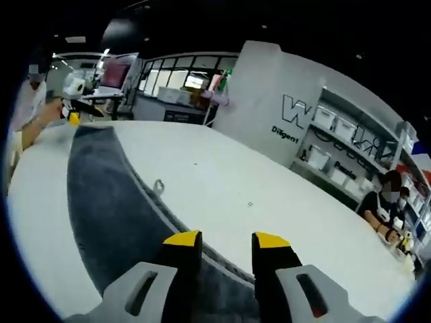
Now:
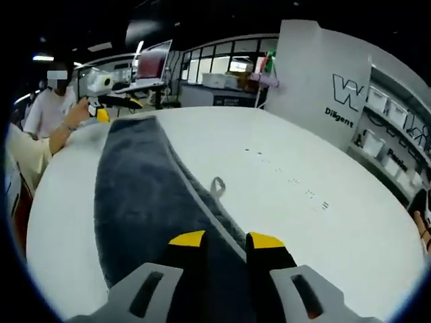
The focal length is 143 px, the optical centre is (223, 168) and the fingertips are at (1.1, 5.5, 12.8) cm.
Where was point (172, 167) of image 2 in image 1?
[127, 173]
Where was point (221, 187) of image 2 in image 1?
[161, 187]
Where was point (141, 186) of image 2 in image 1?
[104, 185]
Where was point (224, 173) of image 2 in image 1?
[166, 179]
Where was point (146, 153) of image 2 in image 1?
[105, 159]
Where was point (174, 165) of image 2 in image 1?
[128, 172]
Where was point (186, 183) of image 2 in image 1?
[138, 187]
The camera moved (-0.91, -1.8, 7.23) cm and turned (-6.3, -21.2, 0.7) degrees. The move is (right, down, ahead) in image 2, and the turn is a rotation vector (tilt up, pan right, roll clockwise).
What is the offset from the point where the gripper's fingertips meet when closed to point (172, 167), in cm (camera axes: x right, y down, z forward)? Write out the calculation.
In image 1: (127, 173)
Lens distortion: too large to triangulate
Depth by eye ≈ 23.8 cm
Right of the camera ≈ -8.8 cm
Down from the camera ≈ -0.2 cm
Offset = (right, down, depth) - fingertips = (-8.8, -0.2, 23.8) - (1.1, 5.5, 12.8) = (-9.9, -5.7, 11.0) cm
Between the fingers? no
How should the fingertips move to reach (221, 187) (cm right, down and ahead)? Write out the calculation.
In image 1: (161, 187)
Lens distortion: too large to triangulate
Depth by eye ≈ 22.8 cm
Right of the camera = (x - centre x) * depth / focal length = (221 - 223) * 22.8 / 143 = -0.3 cm
Down from the camera = (y - centre y) * depth / focal length = (187 - 168) * 22.8 / 143 = 3.0 cm
Offset = (right, down, depth) - fingertips = (-0.3, 3.0, 22.8) - (1.1, 5.5, 12.8) = (-1.4, -2.5, 10.0) cm
Between the fingers? no
